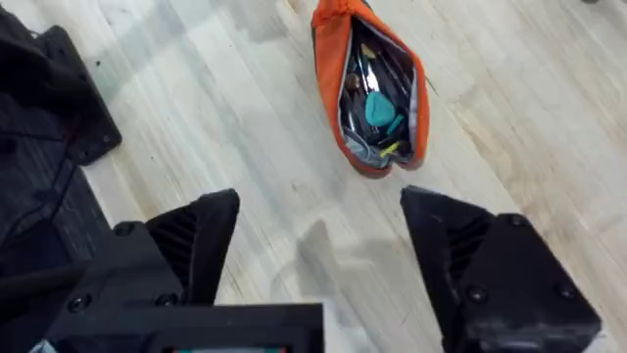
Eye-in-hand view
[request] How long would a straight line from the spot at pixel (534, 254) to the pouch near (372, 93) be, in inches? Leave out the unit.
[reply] 12
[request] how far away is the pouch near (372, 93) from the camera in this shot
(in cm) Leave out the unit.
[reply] 41
